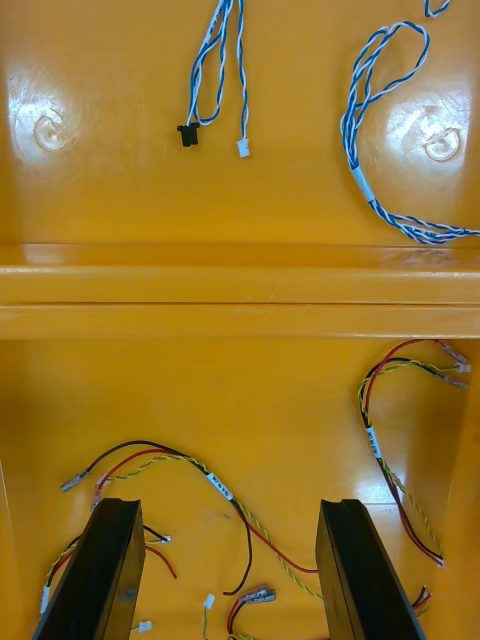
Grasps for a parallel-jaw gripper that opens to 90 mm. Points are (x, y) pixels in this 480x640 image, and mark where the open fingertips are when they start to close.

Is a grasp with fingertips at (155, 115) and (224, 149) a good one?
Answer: Yes

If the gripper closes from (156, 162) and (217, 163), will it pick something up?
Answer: No

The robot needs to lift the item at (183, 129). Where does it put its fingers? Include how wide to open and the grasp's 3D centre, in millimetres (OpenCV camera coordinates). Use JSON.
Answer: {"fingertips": [[157, 128], [219, 134]], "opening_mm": 32, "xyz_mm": [-22, -97, 201]}

